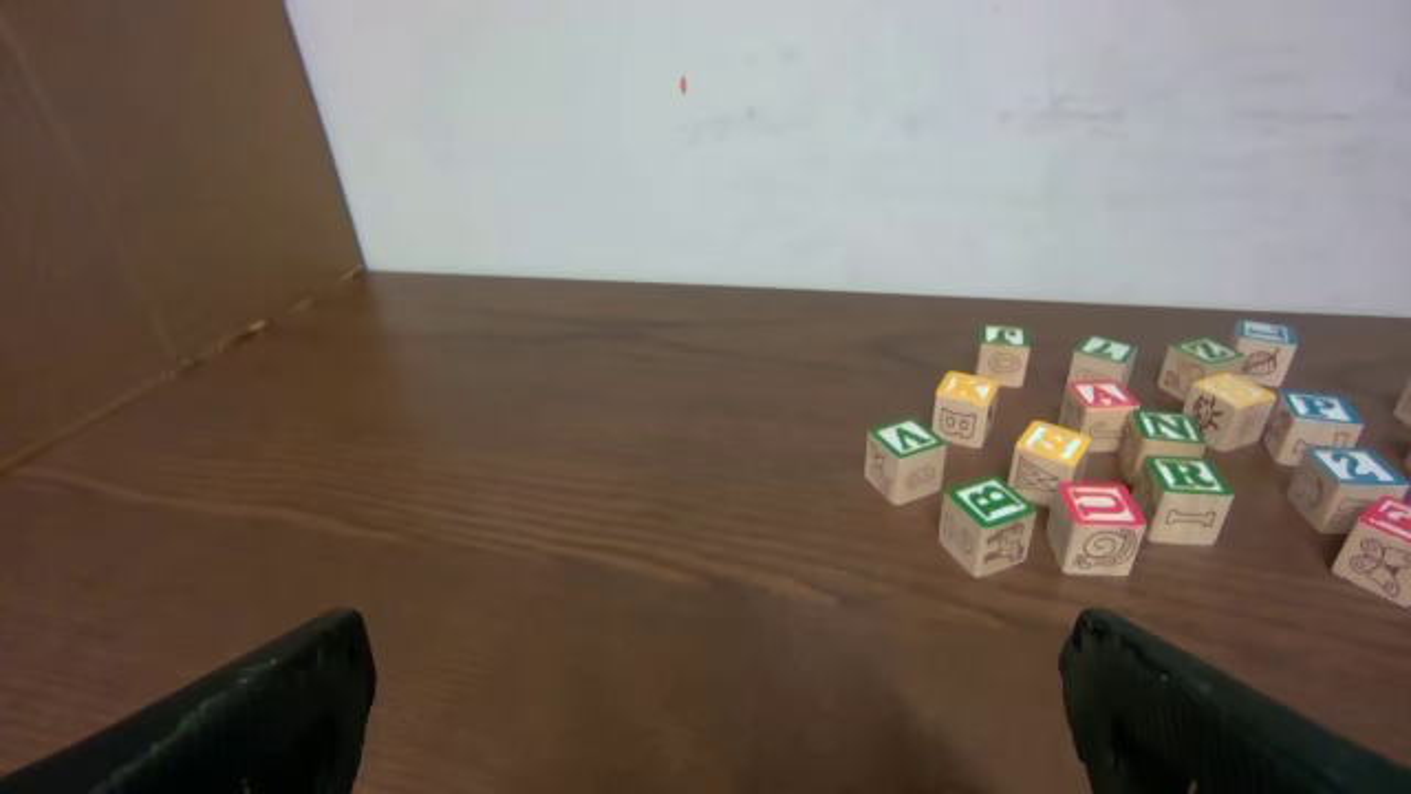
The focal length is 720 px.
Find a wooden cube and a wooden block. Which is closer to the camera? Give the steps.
Wooden cube: at (1094, 521), depth ≈ 31.1 cm
Wooden block: at (905, 464), depth ≈ 36.0 cm
Compare the depths: 31.1 < 36.0
Answer: wooden cube
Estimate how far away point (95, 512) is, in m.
0.404
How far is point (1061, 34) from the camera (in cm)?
48.5
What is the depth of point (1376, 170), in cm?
48.0
